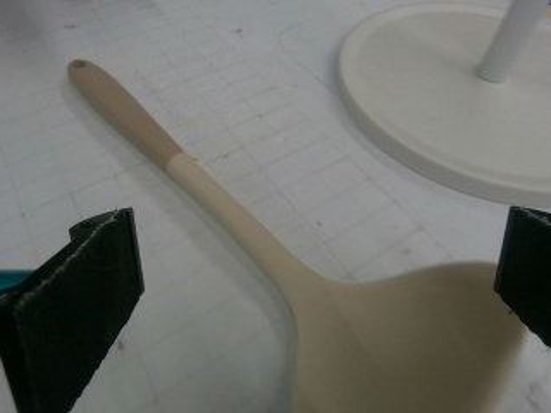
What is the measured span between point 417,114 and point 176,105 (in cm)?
15.1

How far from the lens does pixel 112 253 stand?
81 millimetres

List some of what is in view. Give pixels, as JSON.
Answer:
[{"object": "bowl", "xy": [403, 345]}]

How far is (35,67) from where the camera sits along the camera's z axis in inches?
10.46

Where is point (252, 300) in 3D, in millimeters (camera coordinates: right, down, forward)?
(-10, 41, 164)

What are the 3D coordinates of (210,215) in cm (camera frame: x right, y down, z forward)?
(-3.3, 0.5, 19.0)

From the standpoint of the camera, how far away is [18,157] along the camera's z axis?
21.2cm

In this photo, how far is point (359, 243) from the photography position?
0.182 meters

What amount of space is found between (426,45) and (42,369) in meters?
0.297

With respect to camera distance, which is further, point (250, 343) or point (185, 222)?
point (185, 222)

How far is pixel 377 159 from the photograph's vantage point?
8.55 inches

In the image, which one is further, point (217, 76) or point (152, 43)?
point (152, 43)

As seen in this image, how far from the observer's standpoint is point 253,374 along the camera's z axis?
0.145 meters

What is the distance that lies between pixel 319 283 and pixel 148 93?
17.3cm

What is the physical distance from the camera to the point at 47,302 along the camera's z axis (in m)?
0.061

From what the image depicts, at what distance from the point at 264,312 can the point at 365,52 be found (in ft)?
0.652

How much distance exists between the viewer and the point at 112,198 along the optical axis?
0.642ft

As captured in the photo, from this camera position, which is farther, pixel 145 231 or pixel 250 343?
pixel 145 231
